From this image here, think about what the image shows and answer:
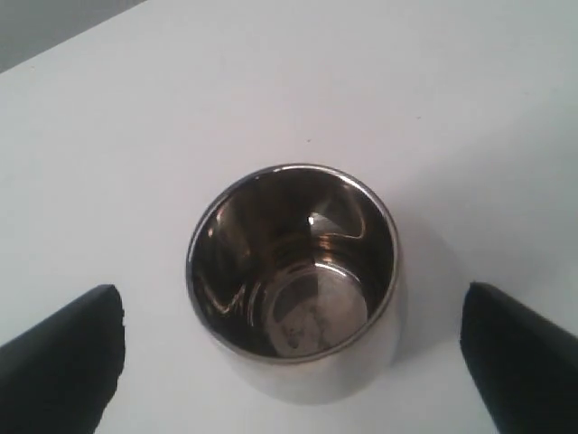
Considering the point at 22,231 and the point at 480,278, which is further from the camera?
the point at 22,231

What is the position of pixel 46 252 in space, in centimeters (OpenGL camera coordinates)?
(-13.4, -3.1, -25.0)

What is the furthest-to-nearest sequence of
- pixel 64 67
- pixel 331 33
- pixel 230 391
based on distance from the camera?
1. pixel 64 67
2. pixel 331 33
3. pixel 230 391

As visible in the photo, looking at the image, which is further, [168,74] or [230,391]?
[168,74]

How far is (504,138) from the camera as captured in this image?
9.00 inches

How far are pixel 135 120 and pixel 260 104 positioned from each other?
0.273 feet

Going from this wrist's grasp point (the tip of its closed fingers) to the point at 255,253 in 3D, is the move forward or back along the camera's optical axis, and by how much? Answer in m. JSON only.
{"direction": "forward", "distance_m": 0.061}

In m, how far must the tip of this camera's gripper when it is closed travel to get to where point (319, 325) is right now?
0.080

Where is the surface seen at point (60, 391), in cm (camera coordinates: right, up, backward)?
(-4.6, -4.0, -9.1)

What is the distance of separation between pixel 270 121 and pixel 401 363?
150mm

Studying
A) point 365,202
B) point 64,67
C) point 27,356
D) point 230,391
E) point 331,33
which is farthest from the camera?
point 64,67

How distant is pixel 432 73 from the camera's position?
0.259 meters

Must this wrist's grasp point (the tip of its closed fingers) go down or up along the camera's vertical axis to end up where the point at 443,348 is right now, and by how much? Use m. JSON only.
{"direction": "down", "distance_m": 0.031}

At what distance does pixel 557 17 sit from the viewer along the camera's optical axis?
0.865ft

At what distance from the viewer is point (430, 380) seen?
182 millimetres

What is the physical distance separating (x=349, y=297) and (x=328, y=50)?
0.538 feet

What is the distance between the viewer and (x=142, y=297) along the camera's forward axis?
8.84 inches

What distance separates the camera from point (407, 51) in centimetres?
27.2

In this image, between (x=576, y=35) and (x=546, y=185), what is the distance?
0.342 ft

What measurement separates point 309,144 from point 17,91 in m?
0.228

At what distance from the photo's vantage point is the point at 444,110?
0.244m

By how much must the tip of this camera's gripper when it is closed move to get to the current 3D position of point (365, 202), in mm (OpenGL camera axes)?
(24, 30, -29)

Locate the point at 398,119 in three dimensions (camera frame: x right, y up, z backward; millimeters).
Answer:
(62, 43, -247)

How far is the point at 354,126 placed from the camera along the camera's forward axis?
0.822 feet

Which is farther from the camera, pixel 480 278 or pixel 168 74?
pixel 168 74

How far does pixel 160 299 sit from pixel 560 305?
180mm

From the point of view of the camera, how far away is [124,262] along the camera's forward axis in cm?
23.6
